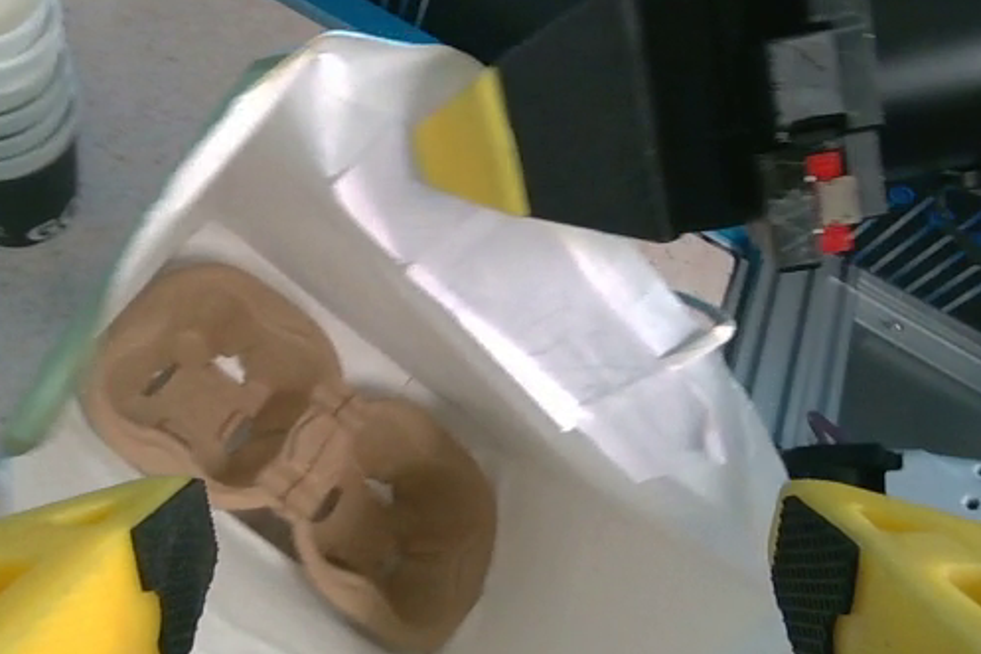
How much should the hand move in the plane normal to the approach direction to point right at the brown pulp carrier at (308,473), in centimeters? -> 8.4 cm to the left, 19.1 cm down
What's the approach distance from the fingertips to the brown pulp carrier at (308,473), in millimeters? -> 202 mm
